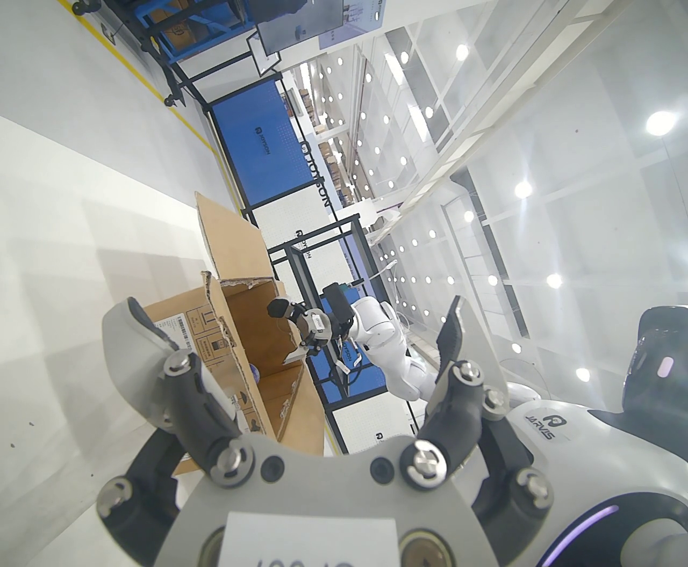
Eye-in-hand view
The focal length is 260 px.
Q: Which is the far one, the point at (324, 213) or the point at (412, 222)?
A: I'd go with the point at (412, 222).
Q: Distance, the point at (324, 213) to the point at (412, 222) in metres?
A: approx 3.77 metres
Q: Along the viewing direction, how far away is the point at (537, 132) in metres?
A: It's 3.59 metres away.
Q: What is the Euclidean distance between the point at (495, 63) and the point at (410, 230) in metres?
A: roughly 3.58 metres
Q: Which is closer: the point at (410, 230), the point at (87, 153)?
A: It looks like the point at (87, 153) is nearer.
